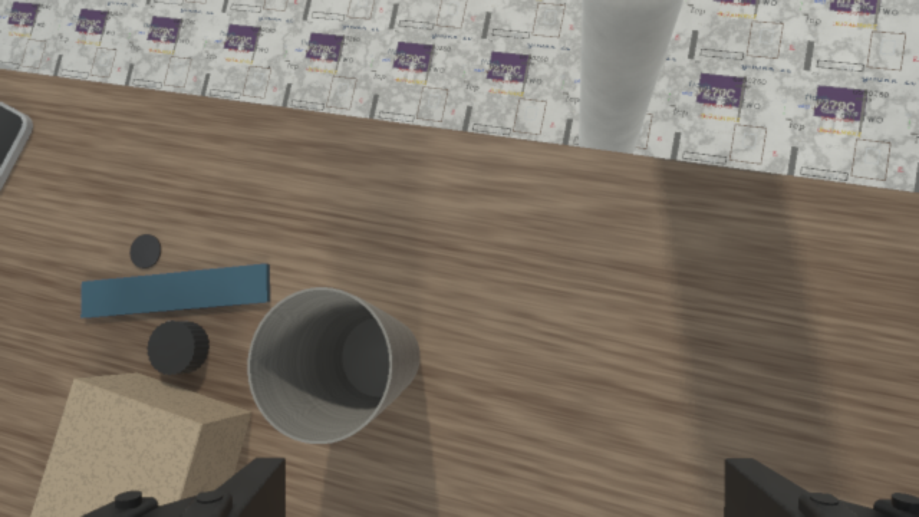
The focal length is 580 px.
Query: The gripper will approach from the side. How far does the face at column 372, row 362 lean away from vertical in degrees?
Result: 90
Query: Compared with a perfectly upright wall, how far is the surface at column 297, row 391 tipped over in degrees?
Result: 7
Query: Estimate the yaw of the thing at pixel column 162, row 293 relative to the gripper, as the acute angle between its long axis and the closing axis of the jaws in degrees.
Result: 4
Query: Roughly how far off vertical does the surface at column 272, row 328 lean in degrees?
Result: 6
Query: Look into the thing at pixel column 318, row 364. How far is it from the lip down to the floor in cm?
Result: 9
